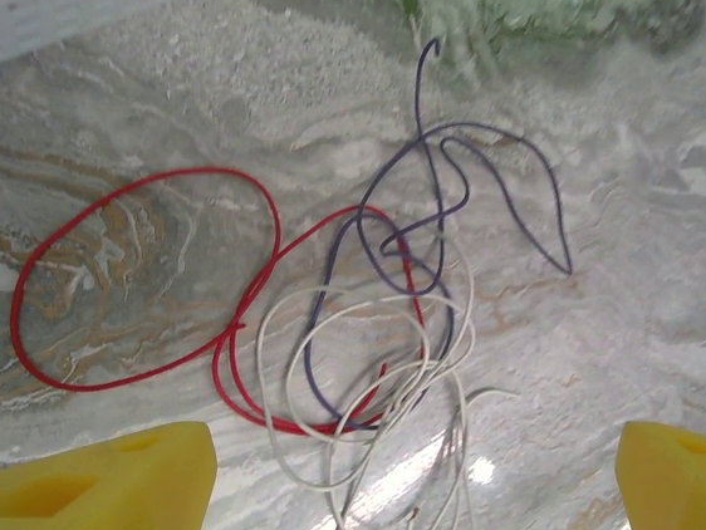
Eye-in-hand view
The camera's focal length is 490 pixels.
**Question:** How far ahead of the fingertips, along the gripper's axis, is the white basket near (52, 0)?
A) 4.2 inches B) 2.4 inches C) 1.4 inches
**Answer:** A

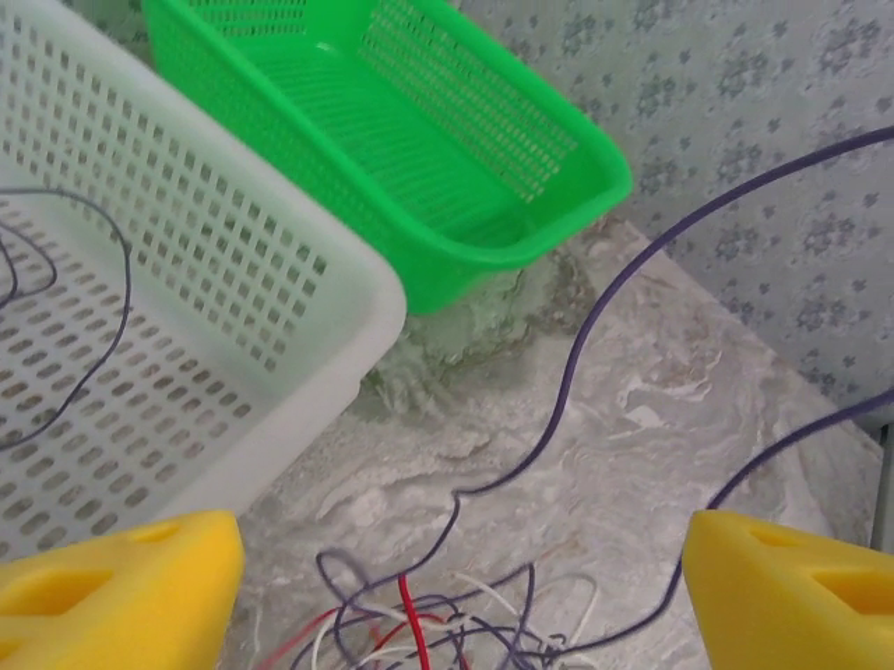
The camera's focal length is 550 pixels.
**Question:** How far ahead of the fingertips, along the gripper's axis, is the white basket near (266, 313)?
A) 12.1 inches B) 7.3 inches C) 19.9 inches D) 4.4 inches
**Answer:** B

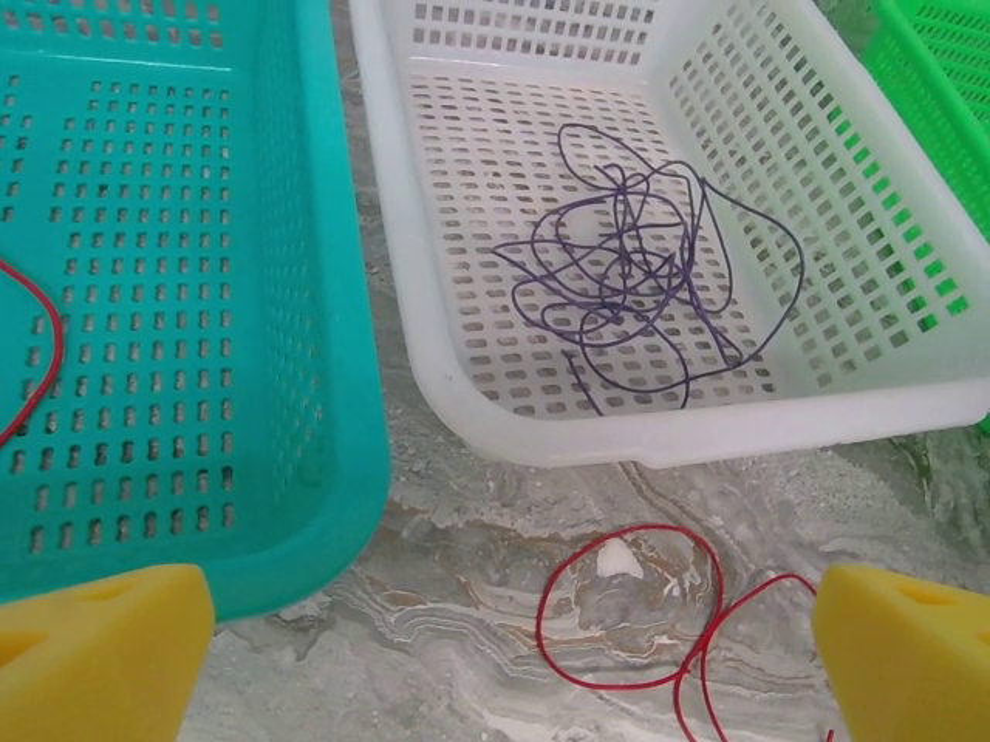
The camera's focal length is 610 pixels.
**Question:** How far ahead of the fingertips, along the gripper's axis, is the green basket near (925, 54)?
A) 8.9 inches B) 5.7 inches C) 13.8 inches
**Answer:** C

